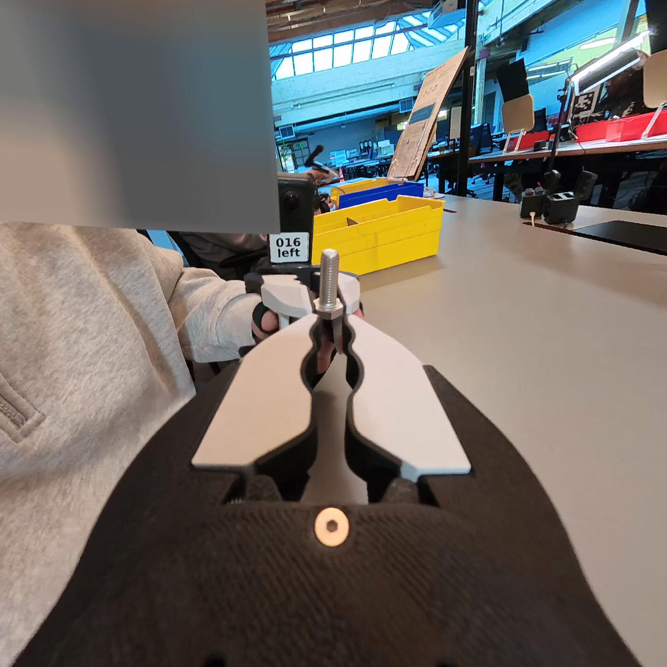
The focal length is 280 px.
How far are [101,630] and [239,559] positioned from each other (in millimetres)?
19

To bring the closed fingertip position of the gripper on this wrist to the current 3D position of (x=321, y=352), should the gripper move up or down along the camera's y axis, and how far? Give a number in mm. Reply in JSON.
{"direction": "down", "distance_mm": 24}

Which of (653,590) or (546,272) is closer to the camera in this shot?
(653,590)

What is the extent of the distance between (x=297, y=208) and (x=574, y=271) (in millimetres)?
430

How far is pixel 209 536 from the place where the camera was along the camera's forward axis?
0.049 m

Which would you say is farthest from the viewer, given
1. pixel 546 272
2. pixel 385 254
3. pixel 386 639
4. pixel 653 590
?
pixel 385 254

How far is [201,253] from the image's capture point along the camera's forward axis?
1084 mm

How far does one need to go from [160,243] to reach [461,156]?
1614 mm

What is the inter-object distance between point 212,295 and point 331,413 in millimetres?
204

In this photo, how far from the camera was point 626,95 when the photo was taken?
2.066 metres

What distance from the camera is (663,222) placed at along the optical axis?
0.516m

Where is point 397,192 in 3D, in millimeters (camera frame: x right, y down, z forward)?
(224, -492, 975)

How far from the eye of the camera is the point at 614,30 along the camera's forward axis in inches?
179.49

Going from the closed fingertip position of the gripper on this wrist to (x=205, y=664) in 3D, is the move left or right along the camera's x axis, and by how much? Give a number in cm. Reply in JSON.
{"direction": "left", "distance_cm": 1.7}

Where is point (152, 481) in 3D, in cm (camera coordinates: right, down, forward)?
(-3.9, 3.2, 6.1)

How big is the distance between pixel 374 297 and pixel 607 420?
12.77 inches

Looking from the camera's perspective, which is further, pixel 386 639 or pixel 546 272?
pixel 546 272

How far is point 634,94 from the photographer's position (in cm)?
202.1

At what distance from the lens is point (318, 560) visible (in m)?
0.046

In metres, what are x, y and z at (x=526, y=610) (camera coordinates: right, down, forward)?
(0.029, 0.041, 0.042)

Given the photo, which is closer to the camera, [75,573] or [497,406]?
[75,573]

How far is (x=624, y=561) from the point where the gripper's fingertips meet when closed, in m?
0.200

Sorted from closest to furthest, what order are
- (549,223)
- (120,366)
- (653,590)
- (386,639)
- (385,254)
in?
(386,639) < (653,590) < (120,366) < (385,254) < (549,223)

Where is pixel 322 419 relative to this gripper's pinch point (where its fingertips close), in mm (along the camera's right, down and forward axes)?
(-10, 90, 123)

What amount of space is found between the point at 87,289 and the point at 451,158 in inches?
173.52

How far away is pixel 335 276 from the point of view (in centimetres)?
14.4

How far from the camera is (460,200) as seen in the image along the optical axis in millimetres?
1052
